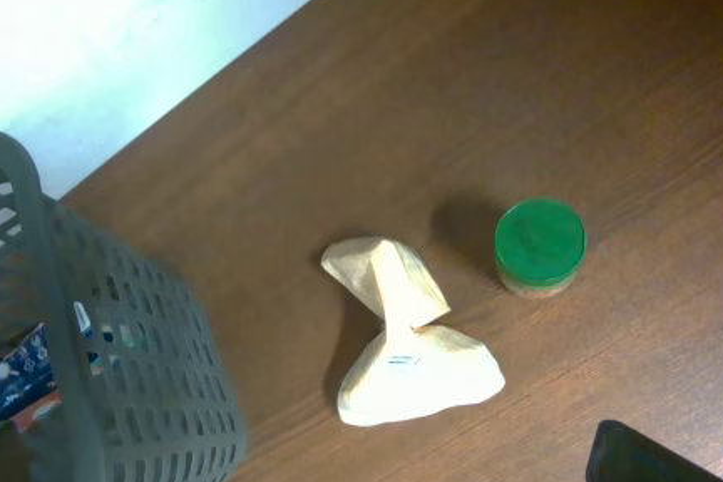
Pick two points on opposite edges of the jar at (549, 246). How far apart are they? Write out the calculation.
Actual span ≈ 6.5 cm
Edge pixels: (494, 246), (586, 246)
Span in the image = 586 − 494 = 92 px
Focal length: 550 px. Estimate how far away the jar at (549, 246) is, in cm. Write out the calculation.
Distance = focal length × actual span / span in the image = 550 × 6.5 / 92 = 38.9 cm
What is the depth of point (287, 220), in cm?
58.6
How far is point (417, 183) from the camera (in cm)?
54.7
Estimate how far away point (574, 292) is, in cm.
47.3
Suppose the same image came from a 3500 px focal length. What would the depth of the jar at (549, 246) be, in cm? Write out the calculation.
Distance = focal length × actual span / span in the image = 3500 × 6.5 / 92 = 247.3 cm
